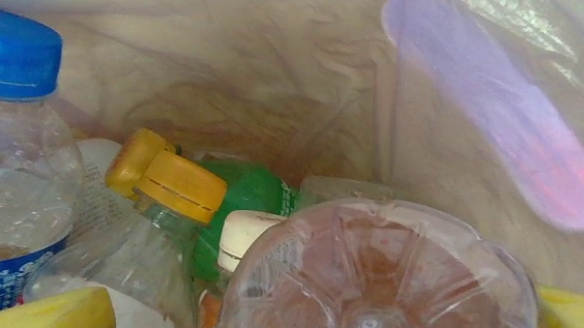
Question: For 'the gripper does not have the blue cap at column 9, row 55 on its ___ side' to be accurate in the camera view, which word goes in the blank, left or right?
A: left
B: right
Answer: B

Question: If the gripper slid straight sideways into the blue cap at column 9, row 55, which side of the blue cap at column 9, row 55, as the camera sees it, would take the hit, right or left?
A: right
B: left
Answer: A

